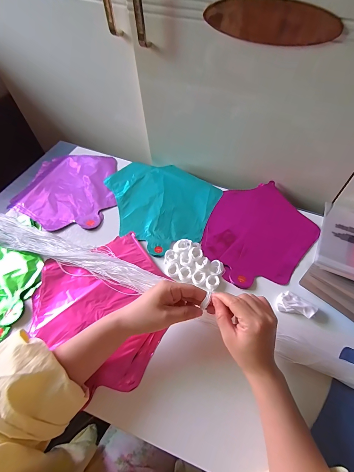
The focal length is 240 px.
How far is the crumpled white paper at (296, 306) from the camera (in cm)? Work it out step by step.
Edges: (276, 297), (313, 316)
True span ≈ 6.8 cm
Apparent span = sqrt((313 - 276)^2 + (316 - 297)^2) = 42 px
Distance from the camera = focal length * true span / apparent span = 240 * 6.8 / 42 = 38.9 cm
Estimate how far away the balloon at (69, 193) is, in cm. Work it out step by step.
Edges: (9, 204), (116, 204)
True span ≈ 23.9 cm
Apparent span = 116 - 9 = 107 px
Distance from the camera = focal length * true span / apparent span = 240 * 23.9 / 107 = 53.6 cm
